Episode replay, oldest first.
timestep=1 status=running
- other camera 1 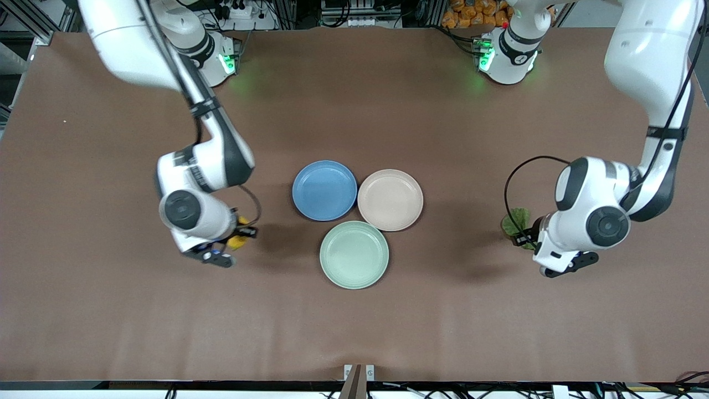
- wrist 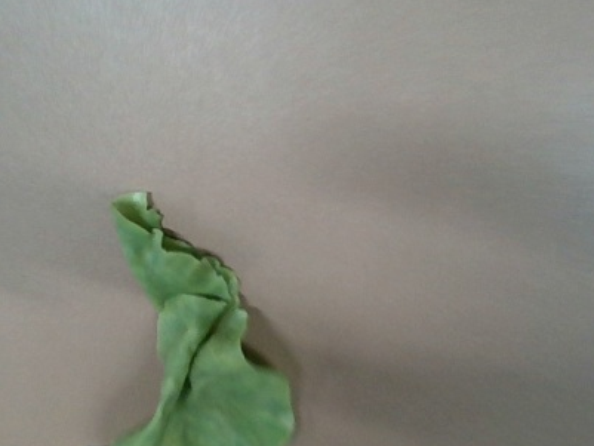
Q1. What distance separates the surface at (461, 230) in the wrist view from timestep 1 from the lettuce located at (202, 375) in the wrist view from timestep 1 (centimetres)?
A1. Around 13.4 centimetres.

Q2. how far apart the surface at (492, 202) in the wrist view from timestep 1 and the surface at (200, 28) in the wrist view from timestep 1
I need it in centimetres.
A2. Around 13.8 centimetres, point to point.

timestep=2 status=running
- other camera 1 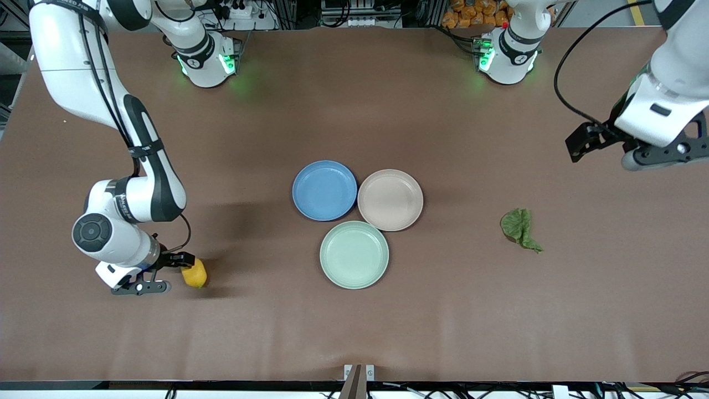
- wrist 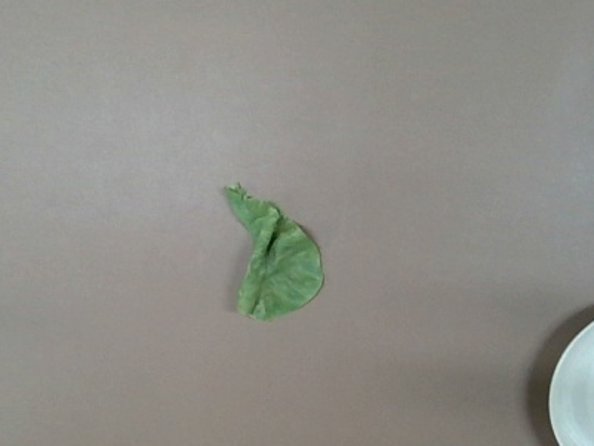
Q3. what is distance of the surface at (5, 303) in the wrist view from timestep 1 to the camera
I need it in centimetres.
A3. It's 27.5 centimetres away.

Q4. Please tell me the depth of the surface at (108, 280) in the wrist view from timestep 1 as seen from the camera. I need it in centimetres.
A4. Somewhere near 26.7 centimetres.

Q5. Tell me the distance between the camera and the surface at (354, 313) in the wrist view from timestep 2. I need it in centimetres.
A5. The surface at (354, 313) in the wrist view from timestep 2 sits about 60.0 centimetres away.

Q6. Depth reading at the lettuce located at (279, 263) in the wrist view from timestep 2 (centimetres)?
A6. Close to 59.7 centimetres.

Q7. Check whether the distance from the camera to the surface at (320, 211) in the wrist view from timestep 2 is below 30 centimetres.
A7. No.

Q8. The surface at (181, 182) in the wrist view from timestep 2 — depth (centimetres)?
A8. 60.9 centimetres from the camera.

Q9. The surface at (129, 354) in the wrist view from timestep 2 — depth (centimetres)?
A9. I'd say 61.7 centimetres.

